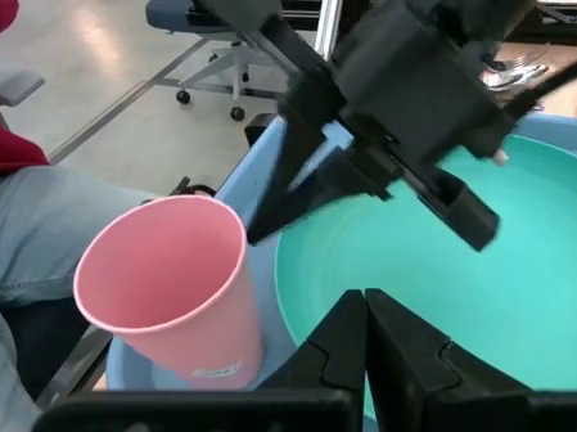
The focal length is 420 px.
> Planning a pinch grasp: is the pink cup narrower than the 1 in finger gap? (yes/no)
No
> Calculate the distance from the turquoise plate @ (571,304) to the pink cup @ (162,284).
9.8 in
